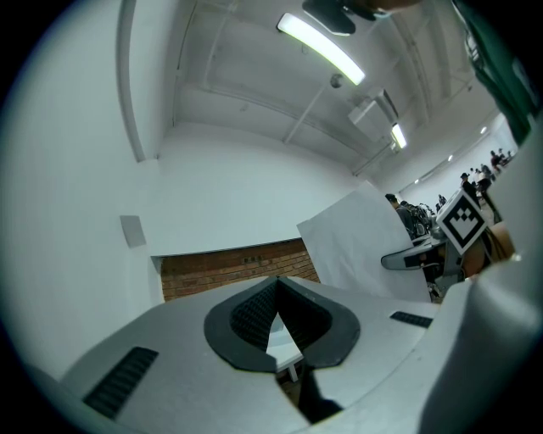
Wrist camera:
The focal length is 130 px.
### I'd like the distance from the camera to pixel [305, 137]. Report lengths in metres.
2.04 meters

### Could you estimate how far pixel [327, 170] is from the camera, in metres?
2.28 meters

### Any idea how far pixel [198, 132] is from pixel [327, 170], in metres?
2.21 meters

